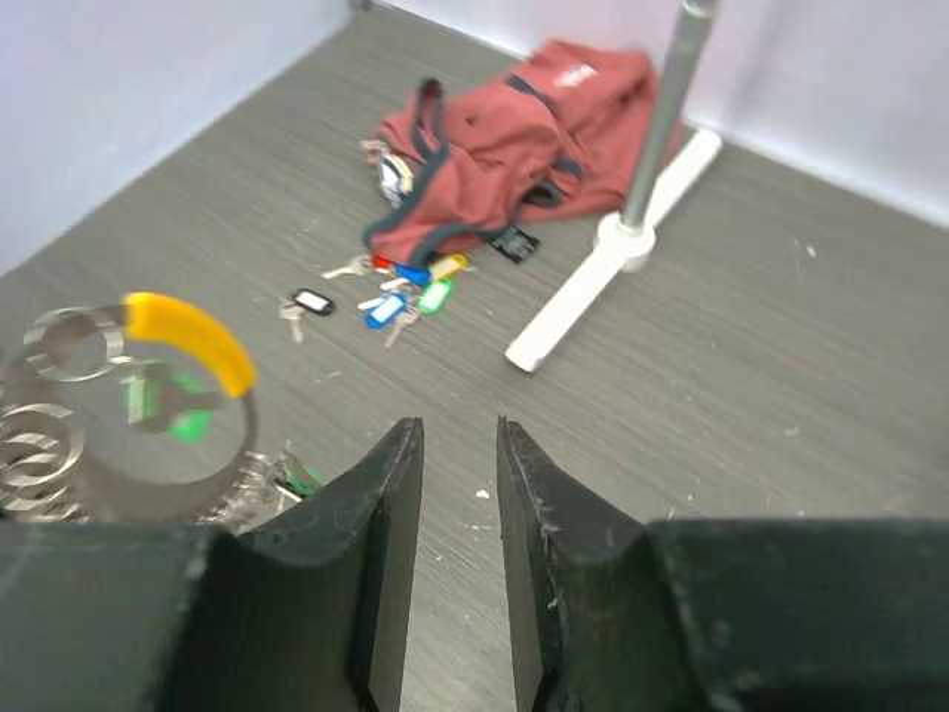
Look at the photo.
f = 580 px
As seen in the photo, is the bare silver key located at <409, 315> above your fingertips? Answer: Yes.
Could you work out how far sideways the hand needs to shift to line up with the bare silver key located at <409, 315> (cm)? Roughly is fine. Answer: 5 centimetres left or so.
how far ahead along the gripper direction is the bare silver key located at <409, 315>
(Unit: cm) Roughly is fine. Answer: Around 33 centimetres to go.
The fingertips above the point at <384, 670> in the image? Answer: Yes.
